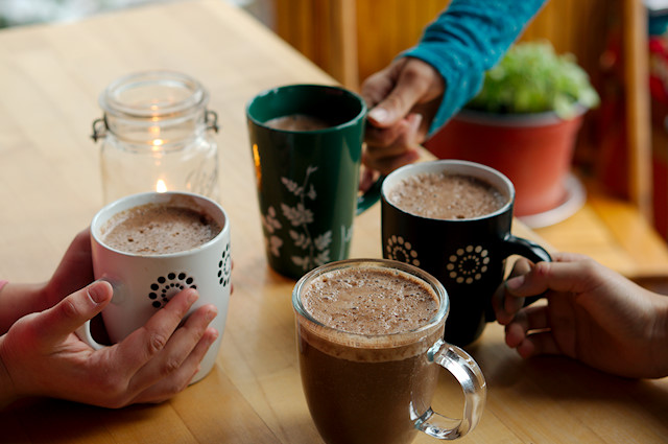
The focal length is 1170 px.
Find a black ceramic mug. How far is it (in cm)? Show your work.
Location: (458, 246)
Endpoints: (416, 164), (494, 317)
Apparent span = sqrt((494 - 416)**2 + (317 - 164)**2) = 172 px
Real span ~ 11.2 cm
Depth = focal length * real span / apparent span = 1170 * 11.2 / 172 = 76.2 cm
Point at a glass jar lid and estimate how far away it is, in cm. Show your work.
Location: (152, 95)
Endpoints: (99, 98), (206, 92)
Apparent span = sqrt((206 - 99)**2 + (98 - 92)**2) = 107 px
Real span ~ 8.4 cm
Depth = focal length * real span / apparent span = 1170 * 8.4 / 107 = 91.9 cm
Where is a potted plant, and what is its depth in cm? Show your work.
Location: (525, 123)
Endpoints: (517, 213), (550, 44)
Apparent span = sqrt((550 - 517)**2 + (213 - 44)**2) = 172 px
Real span ~ 24.3 cm
Depth = focal length * real span / apparent span = 1170 * 24.3 / 172 = 165.3 cm
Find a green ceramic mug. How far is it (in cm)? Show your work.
Location: (307, 172)
Endpoints: (307, 85), (307, 271)
Apparent span = 271 - 85 = 186 px
Real span ~ 13.3 cm
Depth = focal length * real span / apparent span = 1170 * 13.3 / 186 = 83.7 cm
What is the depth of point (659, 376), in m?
0.767
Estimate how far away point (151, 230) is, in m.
0.757
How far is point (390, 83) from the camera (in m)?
0.972
